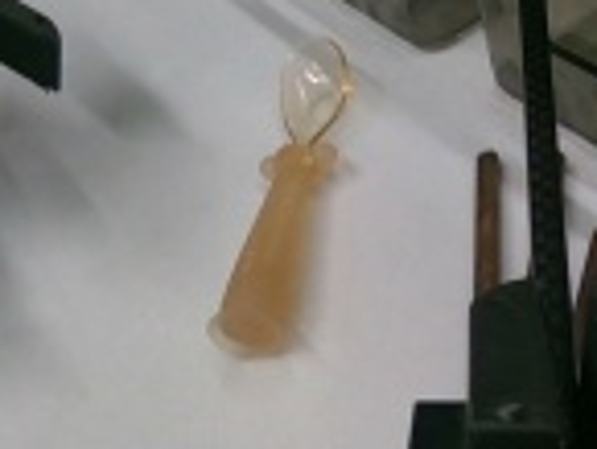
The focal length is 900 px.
(1) Pixel x=249, y=109 — depth?
Solution: 34.6 centimeters.
(2) Please tell me the depth of pixel x=459, y=191 as seen from the camera.
Solution: 27.5 centimeters.
(3) Distance of pixel x=409, y=315 from camera < 60 centimeters?
Solution: Yep.
